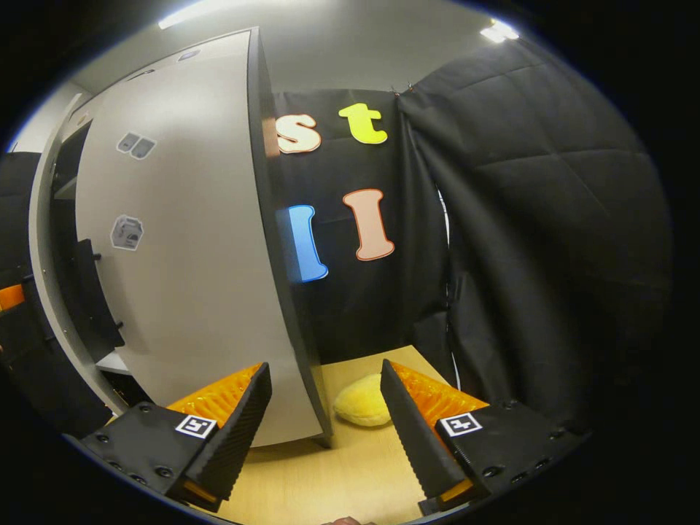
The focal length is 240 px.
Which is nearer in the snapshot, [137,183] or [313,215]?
[137,183]

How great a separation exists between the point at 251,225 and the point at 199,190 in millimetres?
78

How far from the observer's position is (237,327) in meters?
0.244

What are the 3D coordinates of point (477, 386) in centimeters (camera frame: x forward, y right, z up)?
(72.1, 53.9, -56.0)

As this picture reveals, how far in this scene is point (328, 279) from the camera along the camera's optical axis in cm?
83.1

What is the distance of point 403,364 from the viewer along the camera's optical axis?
740 mm

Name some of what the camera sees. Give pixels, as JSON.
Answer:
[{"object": "shoe cabinet", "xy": [58, 219]}]

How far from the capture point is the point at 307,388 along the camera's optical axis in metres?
0.296

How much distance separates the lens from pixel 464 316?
86.6 centimetres

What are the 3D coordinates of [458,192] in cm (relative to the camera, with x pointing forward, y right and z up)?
(79.4, 42.3, 30.3)

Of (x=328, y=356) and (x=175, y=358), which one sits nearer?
(x=175, y=358)

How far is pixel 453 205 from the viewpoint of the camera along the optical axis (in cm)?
83.7

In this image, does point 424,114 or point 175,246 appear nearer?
point 175,246

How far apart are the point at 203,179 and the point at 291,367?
293 mm

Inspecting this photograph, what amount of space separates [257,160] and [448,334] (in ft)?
3.278

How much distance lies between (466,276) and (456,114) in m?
0.737

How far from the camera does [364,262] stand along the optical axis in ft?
2.916

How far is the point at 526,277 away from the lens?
58.8 centimetres
